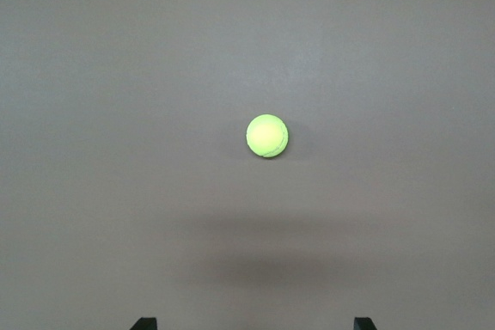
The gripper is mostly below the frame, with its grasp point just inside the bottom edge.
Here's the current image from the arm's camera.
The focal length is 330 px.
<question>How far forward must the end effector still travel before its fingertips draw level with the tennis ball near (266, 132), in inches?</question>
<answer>14.1 inches</answer>
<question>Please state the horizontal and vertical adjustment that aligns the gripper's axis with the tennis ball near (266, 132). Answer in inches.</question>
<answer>left by 0.3 inches, then up by 5.1 inches</answer>
